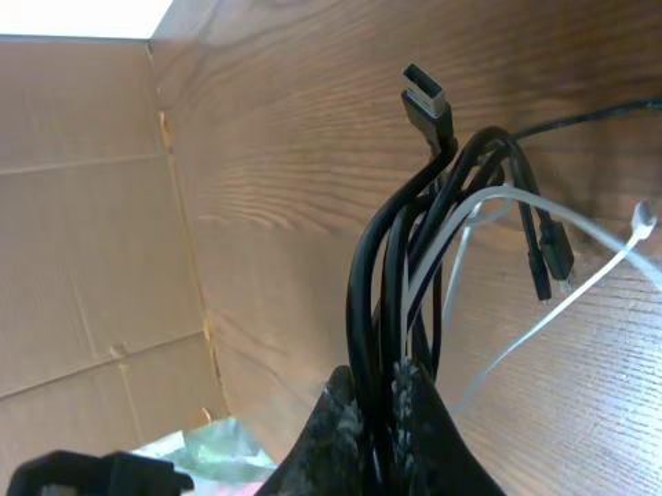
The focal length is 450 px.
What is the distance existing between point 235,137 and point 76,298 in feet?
1.628

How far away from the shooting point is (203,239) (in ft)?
2.861

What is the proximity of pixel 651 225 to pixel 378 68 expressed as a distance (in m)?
0.216

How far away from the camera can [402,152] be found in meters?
0.329

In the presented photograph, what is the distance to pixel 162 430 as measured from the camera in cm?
97.9

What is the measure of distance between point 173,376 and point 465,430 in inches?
30.86

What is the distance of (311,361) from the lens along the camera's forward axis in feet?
1.868

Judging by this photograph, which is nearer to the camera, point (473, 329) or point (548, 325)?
point (548, 325)

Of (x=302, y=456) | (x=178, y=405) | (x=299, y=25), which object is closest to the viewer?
(x=302, y=456)

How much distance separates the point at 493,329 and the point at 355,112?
203 mm

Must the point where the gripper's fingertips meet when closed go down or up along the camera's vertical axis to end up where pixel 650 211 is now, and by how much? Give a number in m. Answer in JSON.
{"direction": "up", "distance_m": 0.051}

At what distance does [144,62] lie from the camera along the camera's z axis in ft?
2.915

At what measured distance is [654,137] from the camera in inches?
7.20

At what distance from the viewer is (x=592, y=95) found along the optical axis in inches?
7.93

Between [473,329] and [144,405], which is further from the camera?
[144,405]

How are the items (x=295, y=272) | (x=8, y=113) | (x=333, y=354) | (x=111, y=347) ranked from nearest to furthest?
(x=333, y=354) < (x=295, y=272) < (x=8, y=113) < (x=111, y=347)

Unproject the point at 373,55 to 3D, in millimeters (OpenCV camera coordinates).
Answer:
(32, -144, 331)

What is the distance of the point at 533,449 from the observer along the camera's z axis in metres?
0.286

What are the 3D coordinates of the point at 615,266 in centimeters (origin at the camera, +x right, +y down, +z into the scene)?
(14.2, 0.9, 21.1)

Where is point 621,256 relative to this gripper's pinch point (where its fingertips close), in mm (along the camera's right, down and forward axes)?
(134, -30, 112)

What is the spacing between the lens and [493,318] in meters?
0.289

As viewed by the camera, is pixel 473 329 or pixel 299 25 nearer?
pixel 473 329

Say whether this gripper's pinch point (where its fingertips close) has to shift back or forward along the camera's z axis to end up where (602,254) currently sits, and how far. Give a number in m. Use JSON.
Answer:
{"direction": "forward", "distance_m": 0.121}

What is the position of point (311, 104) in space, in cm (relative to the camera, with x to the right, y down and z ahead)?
(-1.8, -13.6, 42.4)

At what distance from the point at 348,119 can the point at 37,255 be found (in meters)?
0.713

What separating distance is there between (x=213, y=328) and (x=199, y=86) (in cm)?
50.8

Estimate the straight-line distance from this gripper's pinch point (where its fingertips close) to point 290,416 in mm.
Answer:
636
